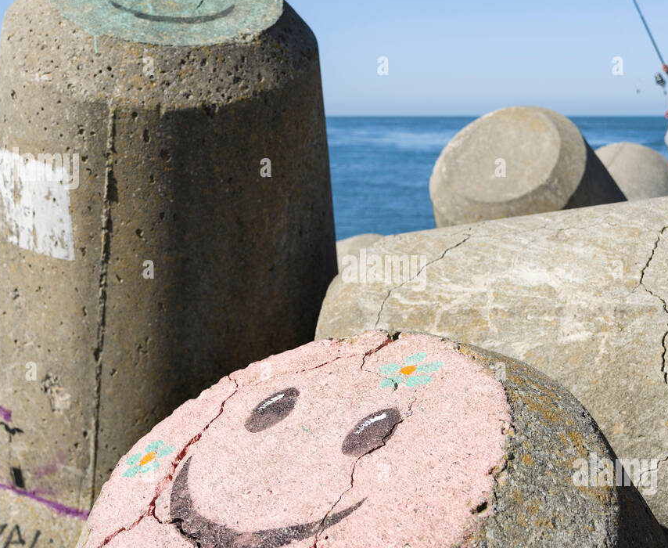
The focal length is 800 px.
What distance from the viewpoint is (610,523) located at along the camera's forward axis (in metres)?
1.53

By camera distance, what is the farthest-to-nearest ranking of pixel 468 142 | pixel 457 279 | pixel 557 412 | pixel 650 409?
pixel 468 142, pixel 457 279, pixel 650 409, pixel 557 412

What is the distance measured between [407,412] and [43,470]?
1658 mm

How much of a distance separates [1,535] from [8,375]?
598mm

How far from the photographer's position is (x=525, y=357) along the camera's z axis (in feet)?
8.13

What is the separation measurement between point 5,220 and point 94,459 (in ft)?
2.87

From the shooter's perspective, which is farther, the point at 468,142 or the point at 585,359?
the point at 468,142

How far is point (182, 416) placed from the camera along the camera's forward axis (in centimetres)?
227

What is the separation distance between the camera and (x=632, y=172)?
683cm

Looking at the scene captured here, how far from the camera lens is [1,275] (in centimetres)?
286

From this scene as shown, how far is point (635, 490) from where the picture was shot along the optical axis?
172 cm

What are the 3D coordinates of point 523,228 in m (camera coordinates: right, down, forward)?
(0.71, -0.17, 2.95)

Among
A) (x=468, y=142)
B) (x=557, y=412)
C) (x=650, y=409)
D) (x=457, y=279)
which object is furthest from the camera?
(x=468, y=142)

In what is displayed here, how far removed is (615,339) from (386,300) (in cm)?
78

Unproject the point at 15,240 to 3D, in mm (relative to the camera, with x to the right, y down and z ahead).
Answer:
(-1072, -110, 2783)

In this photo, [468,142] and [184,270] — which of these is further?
[468,142]

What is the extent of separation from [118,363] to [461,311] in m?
1.17

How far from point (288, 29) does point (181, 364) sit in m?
1.22

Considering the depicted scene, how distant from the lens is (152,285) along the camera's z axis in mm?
2692

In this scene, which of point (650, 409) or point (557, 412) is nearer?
point (557, 412)

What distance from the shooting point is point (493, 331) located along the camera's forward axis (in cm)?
258

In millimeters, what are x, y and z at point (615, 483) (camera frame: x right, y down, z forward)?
(585, 434, 1616)

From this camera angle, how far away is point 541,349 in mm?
2485
